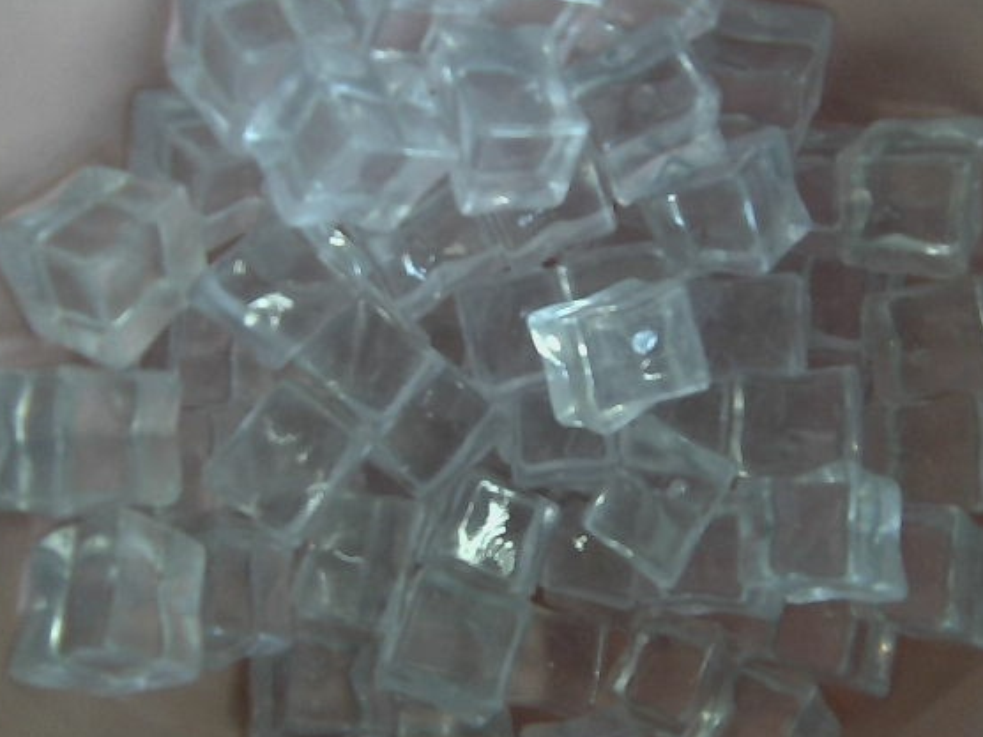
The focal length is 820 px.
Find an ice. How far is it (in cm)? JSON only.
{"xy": [101, 258], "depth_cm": 13.0}
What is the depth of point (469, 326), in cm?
15.2
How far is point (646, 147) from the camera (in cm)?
14.9
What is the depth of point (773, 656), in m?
0.16
